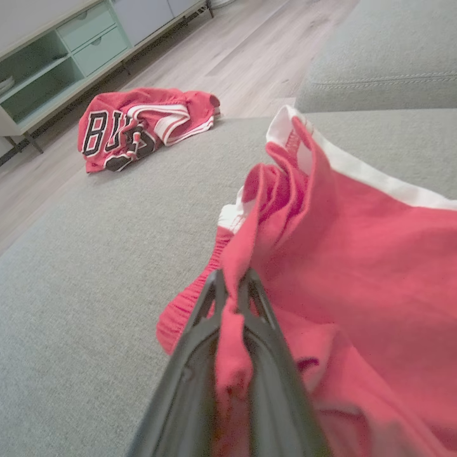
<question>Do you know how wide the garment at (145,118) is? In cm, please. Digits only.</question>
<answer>9.1</answer>
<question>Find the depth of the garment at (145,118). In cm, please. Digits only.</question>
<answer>41.2</answer>
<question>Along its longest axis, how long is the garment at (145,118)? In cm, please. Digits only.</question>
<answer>18.4</answer>
